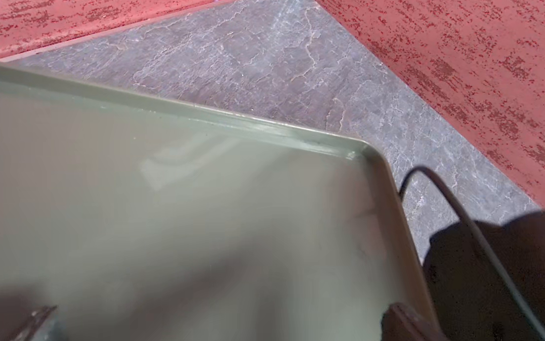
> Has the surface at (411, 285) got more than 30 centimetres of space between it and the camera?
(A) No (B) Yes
A
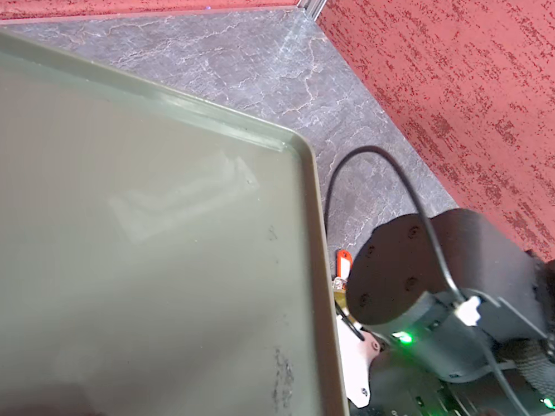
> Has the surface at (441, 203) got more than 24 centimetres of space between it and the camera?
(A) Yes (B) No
A
